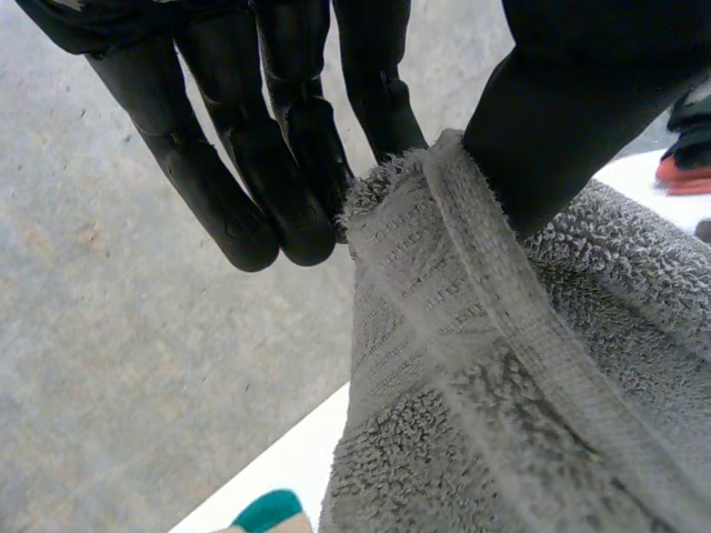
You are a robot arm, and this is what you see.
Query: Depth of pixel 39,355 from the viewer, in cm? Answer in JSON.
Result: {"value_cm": 57.0}
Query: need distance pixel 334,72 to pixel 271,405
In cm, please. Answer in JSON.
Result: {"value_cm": 54.6}
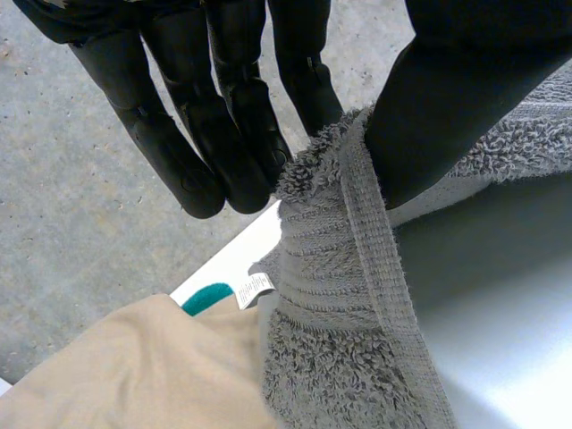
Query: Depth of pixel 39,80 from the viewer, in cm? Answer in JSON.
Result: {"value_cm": 48.1}
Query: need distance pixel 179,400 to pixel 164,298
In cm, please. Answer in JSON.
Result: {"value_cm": 9.7}
